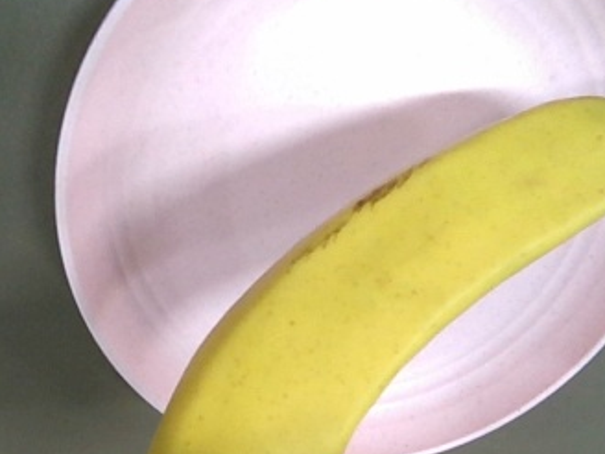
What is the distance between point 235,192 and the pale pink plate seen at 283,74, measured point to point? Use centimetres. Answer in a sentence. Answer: The direct distance between point 235,192 and the pale pink plate seen at 283,74 works out to 3.9cm.
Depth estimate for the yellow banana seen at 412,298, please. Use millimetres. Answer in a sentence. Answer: The distance between the lens and the yellow banana seen at 412,298 is 141mm.
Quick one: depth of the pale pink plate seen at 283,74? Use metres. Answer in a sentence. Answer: The camera is separated from the pale pink plate seen at 283,74 by 0.216m.
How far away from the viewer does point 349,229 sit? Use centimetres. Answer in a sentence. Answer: Point 349,229 sits 14.5cm from the camera.
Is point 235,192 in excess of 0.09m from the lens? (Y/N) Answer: Y
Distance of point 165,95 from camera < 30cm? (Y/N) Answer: Y
